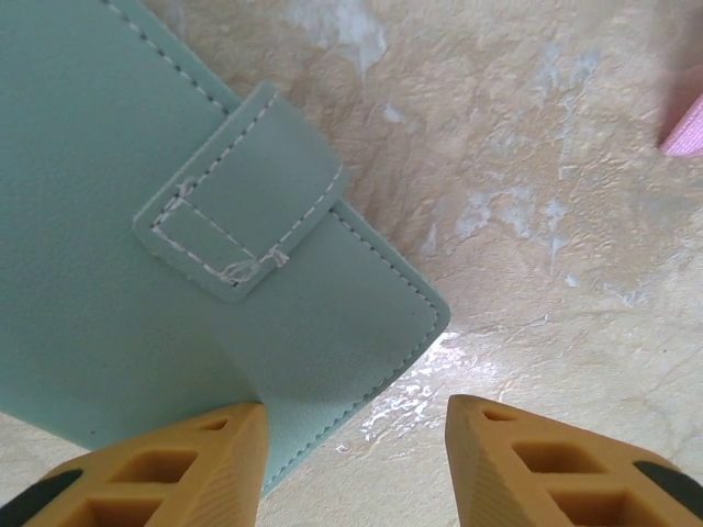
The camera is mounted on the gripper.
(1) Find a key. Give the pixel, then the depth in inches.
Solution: Key not found.
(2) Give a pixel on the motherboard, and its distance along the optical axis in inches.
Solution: Not in view.
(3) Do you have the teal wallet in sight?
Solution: Yes.
